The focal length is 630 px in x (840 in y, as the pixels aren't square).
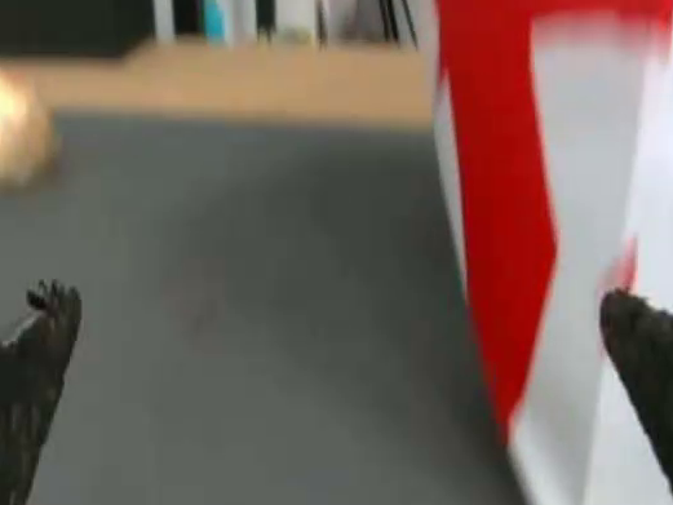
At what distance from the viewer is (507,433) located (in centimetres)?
23.9

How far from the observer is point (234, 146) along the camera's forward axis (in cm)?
47.4

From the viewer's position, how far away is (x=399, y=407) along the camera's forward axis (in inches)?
10.39

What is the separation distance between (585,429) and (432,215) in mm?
201

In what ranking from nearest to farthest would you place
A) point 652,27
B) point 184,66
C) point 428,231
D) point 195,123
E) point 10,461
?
point 10,461, point 652,27, point 428,231, point 195,123, point 184,66

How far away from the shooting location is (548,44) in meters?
0.200

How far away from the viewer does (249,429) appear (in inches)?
9.91

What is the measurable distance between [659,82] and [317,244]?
20.9 cm

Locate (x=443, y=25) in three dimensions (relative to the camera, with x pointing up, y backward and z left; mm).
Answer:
(63, -241, -39)

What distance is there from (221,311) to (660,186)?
0.198 m

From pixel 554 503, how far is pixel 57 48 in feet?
2.312

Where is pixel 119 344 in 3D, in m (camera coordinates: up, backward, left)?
(-0.033, -0.290, 0.104)

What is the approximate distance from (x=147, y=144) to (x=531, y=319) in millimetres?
340

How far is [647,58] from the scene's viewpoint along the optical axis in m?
0.184

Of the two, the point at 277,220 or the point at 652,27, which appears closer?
the point at 652,27

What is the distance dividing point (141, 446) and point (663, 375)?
19.5 centimetres

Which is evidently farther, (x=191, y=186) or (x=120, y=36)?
(x=120, y=36)

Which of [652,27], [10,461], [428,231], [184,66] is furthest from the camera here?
[184,66]

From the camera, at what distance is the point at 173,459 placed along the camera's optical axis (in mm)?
238

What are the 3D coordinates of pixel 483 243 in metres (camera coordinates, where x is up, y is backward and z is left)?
(0.002, -0.239, -0.054)

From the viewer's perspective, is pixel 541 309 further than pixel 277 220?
No

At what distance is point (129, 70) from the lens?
2.106 feet

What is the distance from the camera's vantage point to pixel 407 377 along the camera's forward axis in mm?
279
